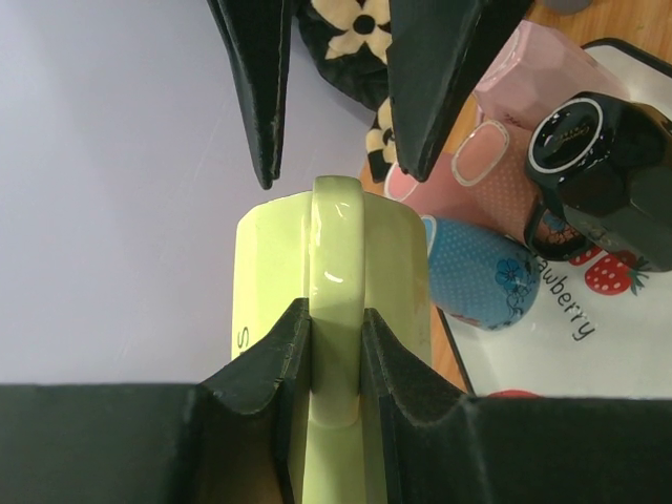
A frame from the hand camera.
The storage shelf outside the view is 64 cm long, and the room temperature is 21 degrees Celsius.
**Question:** What depth would a depth sensor at the camera report for pixel (632, 205) in cm?
**Answer:** 24.4

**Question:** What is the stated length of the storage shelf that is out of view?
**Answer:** The stated length of the storage shelf is 64 cm.

**Question:** Can you tell me which is farther away, pixel (374, 74) or pixel (423, 298)?
**Answer:** pixel (374, 74)

**Question:** Camera distance of the black jar near (632, 180) in cm?
**Answer:** 23.7

**Question:** What is the distance between the camera and pixel (151, 280) in cm?
**Answer:** 60.6

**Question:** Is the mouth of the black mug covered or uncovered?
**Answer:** The mouth of the black mug is uncovered.

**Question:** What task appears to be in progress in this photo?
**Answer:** A gripper appears to be handling a yellow-green mug by its handle.

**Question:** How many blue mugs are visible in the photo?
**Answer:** There is one blue mug visible.

